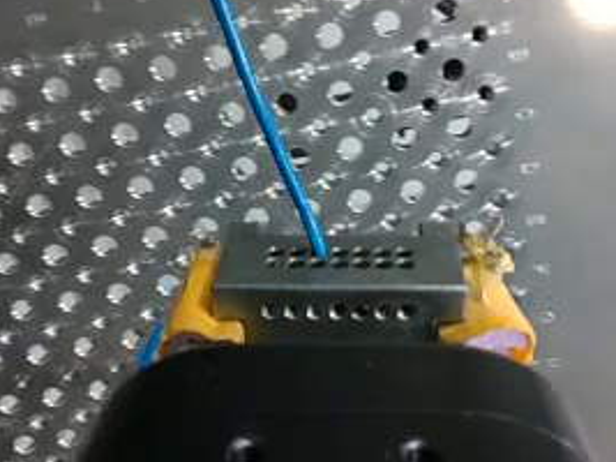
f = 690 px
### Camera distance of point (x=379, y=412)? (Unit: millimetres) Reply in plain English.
The depth of point (x=379, y=412) is 77 mm.

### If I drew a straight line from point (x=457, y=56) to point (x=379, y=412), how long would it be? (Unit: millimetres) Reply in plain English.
Taking depth into account, point (x=457, y=56) and point (x=379, y=412) are 187 mm apart.

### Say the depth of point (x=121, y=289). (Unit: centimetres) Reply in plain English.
Looking through the camera, point (x=121, y=289) is about 27.7 cm away.

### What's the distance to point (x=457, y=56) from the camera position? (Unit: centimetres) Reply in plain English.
The depth of point (x=457, y=56) is 24.0 cm.

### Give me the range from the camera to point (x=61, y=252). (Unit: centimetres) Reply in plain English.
The distance between the lens and point (x=61, y=252) is 27.4 cm.

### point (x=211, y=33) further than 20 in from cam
no

